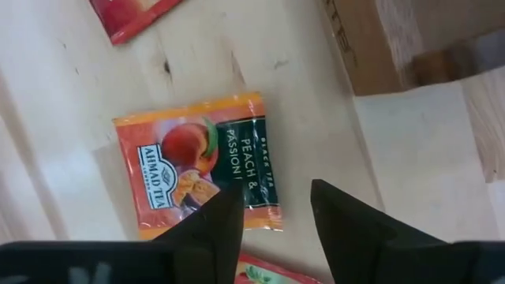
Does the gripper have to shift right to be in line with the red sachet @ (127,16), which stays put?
No
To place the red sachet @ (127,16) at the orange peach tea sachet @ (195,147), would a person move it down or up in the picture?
Down
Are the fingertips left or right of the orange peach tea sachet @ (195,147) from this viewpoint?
Right
